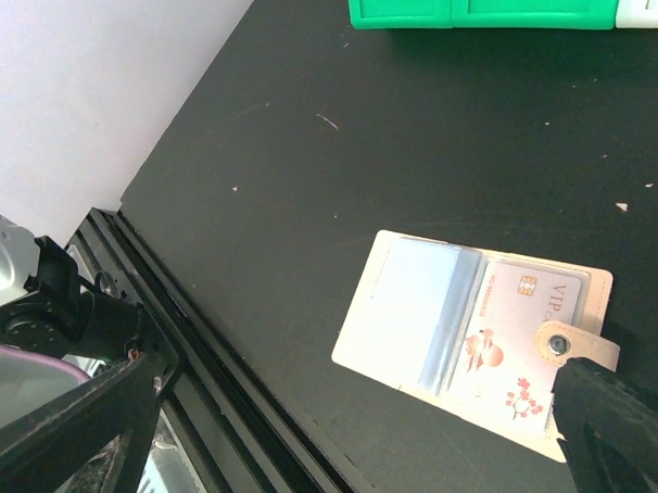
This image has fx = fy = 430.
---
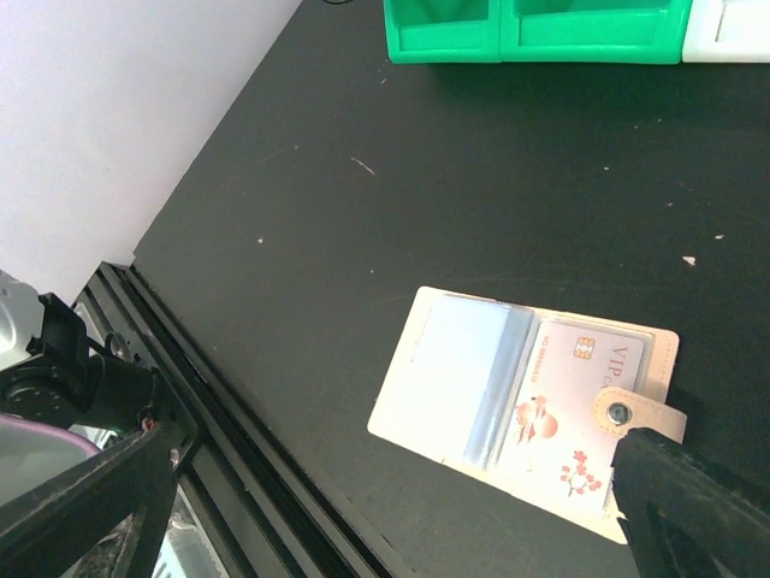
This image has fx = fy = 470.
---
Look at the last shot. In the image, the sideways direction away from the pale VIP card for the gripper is left.
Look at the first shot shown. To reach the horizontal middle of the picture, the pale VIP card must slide left.
